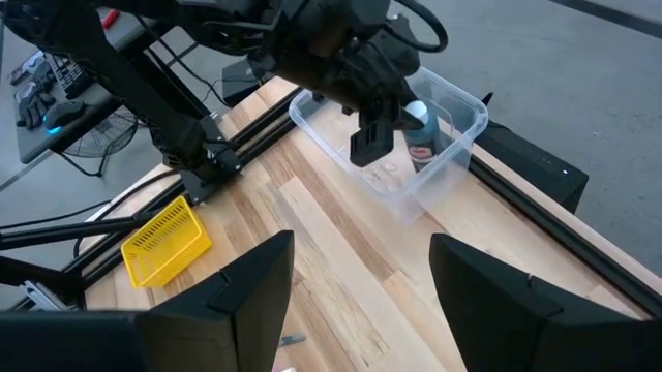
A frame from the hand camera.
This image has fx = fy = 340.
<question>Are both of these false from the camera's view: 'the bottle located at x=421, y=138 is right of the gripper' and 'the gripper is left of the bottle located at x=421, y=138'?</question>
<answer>No.</answer>
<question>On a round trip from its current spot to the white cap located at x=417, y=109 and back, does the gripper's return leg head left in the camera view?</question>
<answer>Yes.</answer>
